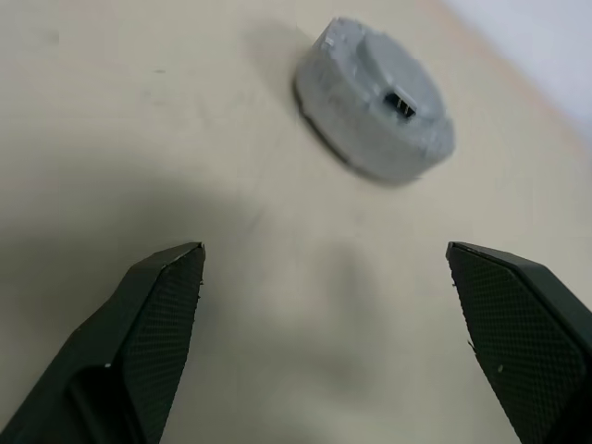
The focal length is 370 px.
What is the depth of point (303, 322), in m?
0.123
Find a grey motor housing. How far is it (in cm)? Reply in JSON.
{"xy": [366, 94], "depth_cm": 15.9}
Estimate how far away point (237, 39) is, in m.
0.188
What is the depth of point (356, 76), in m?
0.162
